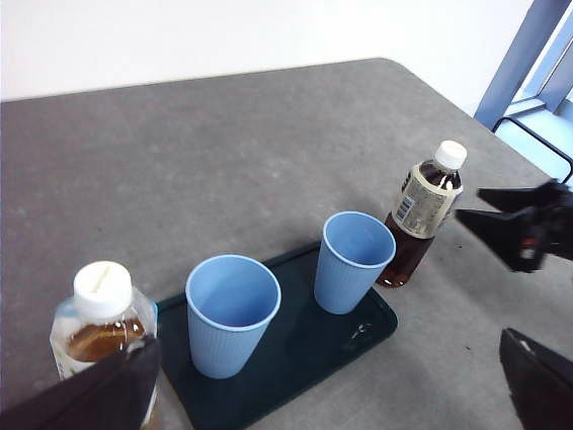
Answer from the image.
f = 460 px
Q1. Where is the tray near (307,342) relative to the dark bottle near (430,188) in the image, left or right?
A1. left

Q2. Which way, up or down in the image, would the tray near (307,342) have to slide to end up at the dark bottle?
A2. up

